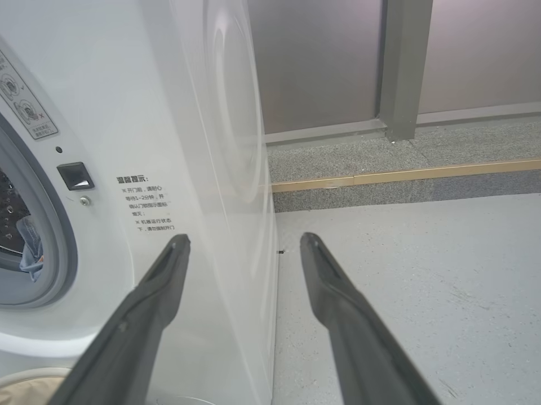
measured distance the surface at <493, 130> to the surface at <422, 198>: 413 millimeters
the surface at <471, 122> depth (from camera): 1101 millimeters
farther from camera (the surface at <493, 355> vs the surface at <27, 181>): The surface at <493, 355>
